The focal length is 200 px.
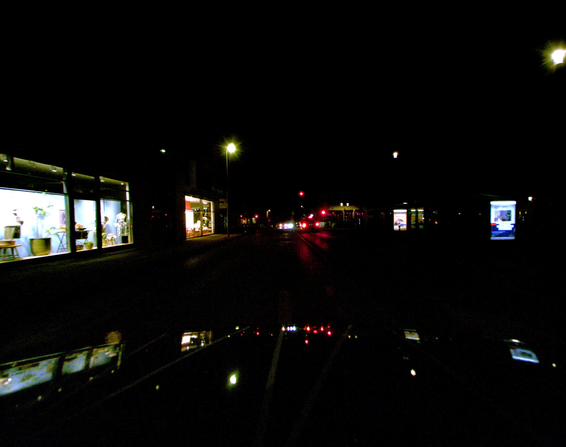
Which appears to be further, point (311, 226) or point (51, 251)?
point (311, 226)

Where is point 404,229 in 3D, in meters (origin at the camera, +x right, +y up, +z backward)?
(10.90, -0.30, -18.05)

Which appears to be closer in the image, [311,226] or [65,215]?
[65,215]

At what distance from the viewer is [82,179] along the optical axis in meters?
9.30

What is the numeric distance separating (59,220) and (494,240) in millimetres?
19309

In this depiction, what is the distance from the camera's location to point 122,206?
1144 centimetres

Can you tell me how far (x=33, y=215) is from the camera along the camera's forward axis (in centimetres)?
718

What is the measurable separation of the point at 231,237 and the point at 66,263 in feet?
39.5

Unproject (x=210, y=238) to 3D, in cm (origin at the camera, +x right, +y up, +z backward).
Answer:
(-641, -114, -1725)

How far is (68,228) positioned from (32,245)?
1.03m

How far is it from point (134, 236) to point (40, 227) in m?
3.47

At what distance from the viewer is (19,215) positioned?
6821 mm

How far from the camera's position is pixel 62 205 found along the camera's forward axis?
8.09 metres

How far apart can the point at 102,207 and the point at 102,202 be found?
250 mm

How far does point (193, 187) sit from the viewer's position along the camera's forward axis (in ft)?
56.2

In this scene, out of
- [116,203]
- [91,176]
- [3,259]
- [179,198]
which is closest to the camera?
[3,259]

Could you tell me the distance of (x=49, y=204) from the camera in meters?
7.65

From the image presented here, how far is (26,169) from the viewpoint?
23.9ft

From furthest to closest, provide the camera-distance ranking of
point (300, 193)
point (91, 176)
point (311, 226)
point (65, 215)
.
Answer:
1. point (300, 193)
2. point (311, 226)
3. point (91, 176)
4. point (65, 215)

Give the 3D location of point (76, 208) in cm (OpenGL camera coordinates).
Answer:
(-901, 72, -863)

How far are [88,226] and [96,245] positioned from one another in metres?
1.25

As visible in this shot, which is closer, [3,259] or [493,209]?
[3,259]

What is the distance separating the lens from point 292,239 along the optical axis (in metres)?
17.3
